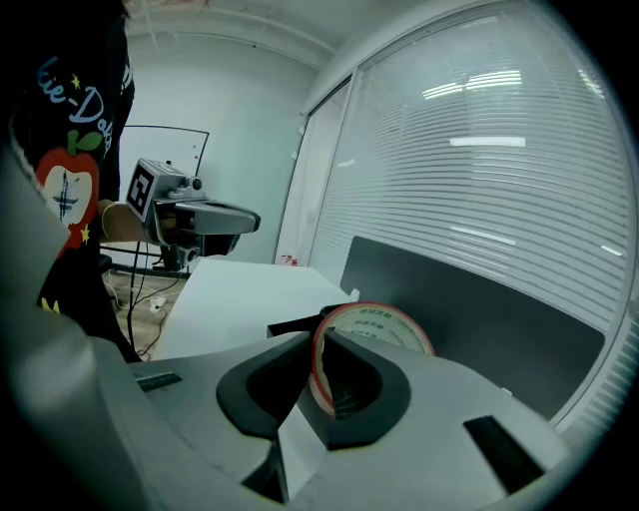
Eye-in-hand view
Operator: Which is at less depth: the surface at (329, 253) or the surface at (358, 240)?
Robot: the surface at (358, 240)
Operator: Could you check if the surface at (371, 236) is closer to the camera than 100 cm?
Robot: yep
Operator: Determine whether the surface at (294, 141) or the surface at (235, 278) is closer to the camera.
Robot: the surface at (235, 278)
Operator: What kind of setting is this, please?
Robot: It looks like an indoor room, such as an office, with a glass partition and blinds.
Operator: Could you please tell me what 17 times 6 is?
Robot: 17 times 6 is 102.
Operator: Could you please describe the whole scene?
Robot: A gripper with black fingers is at a roll of tape, with a white table surface beyond it. On the left, a person in a black top with a red apple design holds a grey device with a black-and-white square marker on it. Behind them are a pale wall and a large glass partition with white blinds.
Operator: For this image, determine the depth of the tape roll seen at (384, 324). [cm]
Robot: approx. 12.2 cm
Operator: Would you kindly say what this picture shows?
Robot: It shows a wide-angle view from a gripper with a roll of tape at its black fingers, while a person stands on the left holding a grey device.
